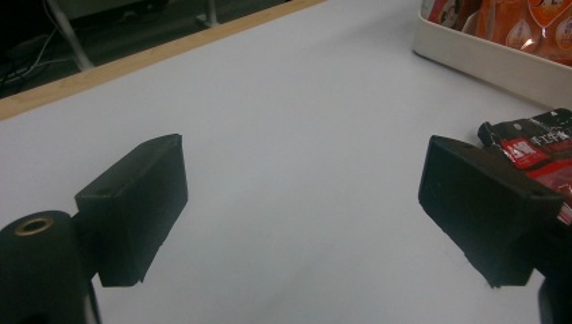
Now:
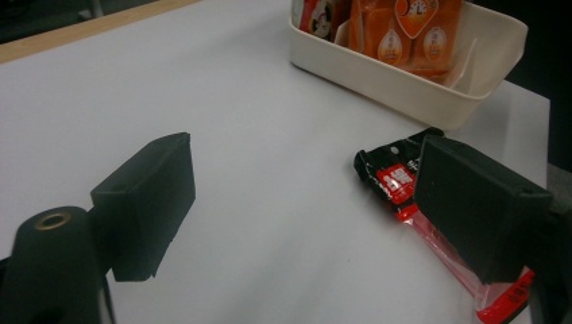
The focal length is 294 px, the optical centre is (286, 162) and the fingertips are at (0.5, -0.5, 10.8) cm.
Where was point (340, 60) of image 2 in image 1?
[466, 47]
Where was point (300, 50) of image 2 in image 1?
[425, 40]
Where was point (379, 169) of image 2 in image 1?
[503, 139]
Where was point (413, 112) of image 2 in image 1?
[538, 96]
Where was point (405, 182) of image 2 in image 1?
[528, 153]
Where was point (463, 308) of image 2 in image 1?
out of view
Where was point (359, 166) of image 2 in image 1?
[483, 135]
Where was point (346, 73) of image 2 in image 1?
[469, 60]
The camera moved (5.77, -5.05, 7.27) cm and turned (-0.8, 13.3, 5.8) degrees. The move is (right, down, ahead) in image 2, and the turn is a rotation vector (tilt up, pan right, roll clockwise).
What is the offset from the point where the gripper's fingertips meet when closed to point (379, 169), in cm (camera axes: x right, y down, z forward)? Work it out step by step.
In image 1: (503, 139)
Lens distortion: small
Without the rotation = (503, 139) rotated by (0.8, -13.3, -5.8) degrees = (409, 122)
Disparity in y = 122 - 169 = -47 px
Pixels from centre = 122 - 162 = -40 px
Depth = (focal length · move down - pixels from centre · move ahead) / disparity = (294 · (-5.05) - (-40) · 7.27) / (-47) = (-1484.7 - (-290.8)) / (-47) = -1193.9 / (-47) = 25.4 cm
Right of the camera = (x - centre x) · depth / focal length = (379 - 286) · 25.4 / 294 = 8.0 cm
Down from the camera = (y - centre y) · depth / focal length = (169 - 162) · 25.4 / 294 = 0.6 cm
From the fingertips = (right, down, depth) - fingertips = (8.0, 0.6, 25.4) - (0.5, -0.5, 10.8) = (7.5, 1.1, 14.6) cm
Is that point where the fingertips would close? no
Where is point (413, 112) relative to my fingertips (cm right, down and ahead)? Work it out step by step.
In image 1: (538, 96)
Lens distortion: small
Without the rotation = (538, 96) rotated by (0.8, -13.3, -5.8) degrees = (432, 83)
Disparity in y = 83 - 112 = -29 px
Pixels from centre = 83 - 162 = -79 px
Depth = (focal length · move down - pixels from centre · move ahead) / disparity = (294 · (-5.05) - (-79) · 7.27) / (-29) = (-1484.7 - (-574.33)) / (-29) = -910.37 / (-29) = 31.4 cm
Right of the camera = (x - centre x) · depth / focal length = (413 - 286) · 31.4 / 294 = 13.6 cm
Down from the camera = (y - centre y) · depth / focal length = (112 - 162) · 31.4 / 294 = -5.3 cm
From the fingertips = (right, down, depth) - fingertips = (13.6, -5.3, 31.4) - (0.5, -0.5, 10.8) = (13.1, -4.8, 20.6) cm
Is that point where the fingertips would close? no
